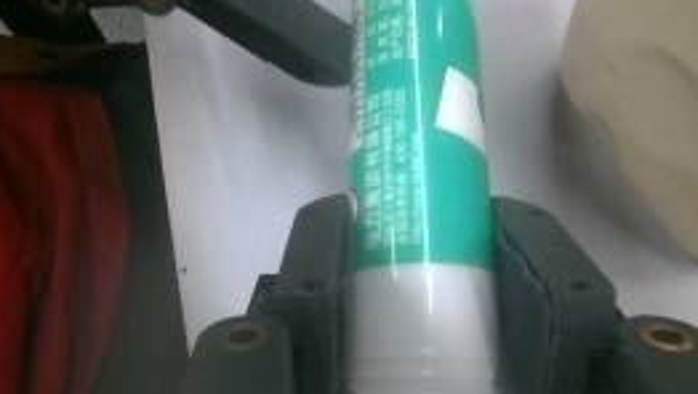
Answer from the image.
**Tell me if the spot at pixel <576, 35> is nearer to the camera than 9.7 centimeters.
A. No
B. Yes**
A

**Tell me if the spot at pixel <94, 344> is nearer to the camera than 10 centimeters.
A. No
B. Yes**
A

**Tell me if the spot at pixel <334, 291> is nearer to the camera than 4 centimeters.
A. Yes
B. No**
B

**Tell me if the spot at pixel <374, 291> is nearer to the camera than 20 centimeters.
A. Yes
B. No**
A

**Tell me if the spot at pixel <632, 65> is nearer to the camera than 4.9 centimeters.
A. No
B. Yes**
A

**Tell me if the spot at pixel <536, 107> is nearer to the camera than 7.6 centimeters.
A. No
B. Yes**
A

